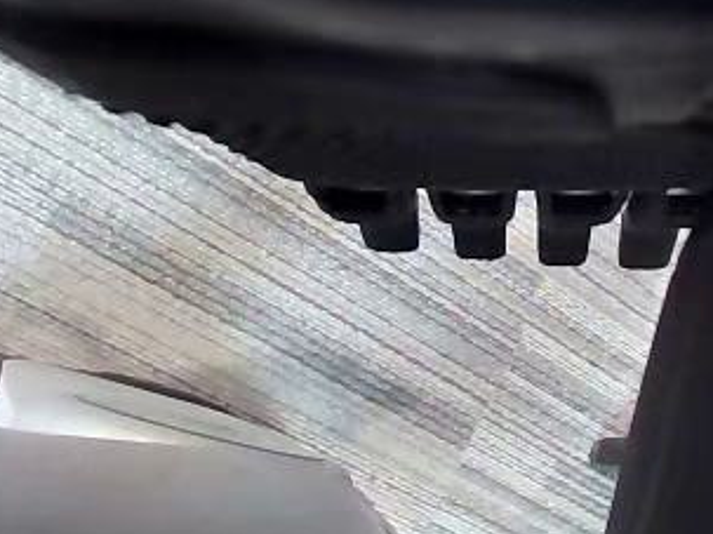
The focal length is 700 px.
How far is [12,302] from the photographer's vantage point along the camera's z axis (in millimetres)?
463

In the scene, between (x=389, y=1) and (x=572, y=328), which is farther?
(x=572, y=328)

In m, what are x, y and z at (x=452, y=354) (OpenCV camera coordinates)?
(0.068, 0.062, 0.497)

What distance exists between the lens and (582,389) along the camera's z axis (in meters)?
0.51

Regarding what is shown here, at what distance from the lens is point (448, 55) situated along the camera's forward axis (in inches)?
1.91

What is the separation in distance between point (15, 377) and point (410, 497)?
9.48 inches

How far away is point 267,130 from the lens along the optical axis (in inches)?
2.60

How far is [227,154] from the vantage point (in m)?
0.49

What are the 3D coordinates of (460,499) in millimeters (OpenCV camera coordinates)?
(70, 164, 480)

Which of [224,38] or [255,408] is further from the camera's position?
[255,408]

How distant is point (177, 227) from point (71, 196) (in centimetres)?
5.8

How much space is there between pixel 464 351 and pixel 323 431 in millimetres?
112

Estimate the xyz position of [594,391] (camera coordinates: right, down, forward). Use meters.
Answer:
(0.181, 0.096, 0.511)

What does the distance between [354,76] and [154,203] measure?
0.45 metres

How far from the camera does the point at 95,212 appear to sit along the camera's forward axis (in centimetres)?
47.7

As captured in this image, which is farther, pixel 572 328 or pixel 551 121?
pixel 572 328

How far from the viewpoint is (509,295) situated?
1.678 feet

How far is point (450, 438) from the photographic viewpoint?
0.49m

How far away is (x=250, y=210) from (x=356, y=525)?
12.12 inches

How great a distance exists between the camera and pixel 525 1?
0.142ft
